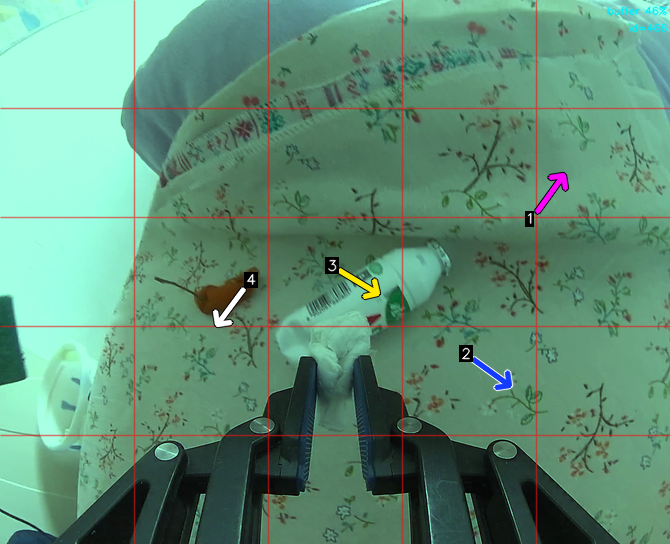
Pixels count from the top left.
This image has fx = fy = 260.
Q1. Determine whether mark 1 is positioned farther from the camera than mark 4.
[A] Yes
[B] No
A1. B

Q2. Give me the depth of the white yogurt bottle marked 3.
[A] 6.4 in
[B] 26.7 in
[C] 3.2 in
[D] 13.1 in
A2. A

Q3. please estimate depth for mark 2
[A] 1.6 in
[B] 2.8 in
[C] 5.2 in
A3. C

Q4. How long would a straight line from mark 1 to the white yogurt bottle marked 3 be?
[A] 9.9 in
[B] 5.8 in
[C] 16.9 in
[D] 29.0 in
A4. B

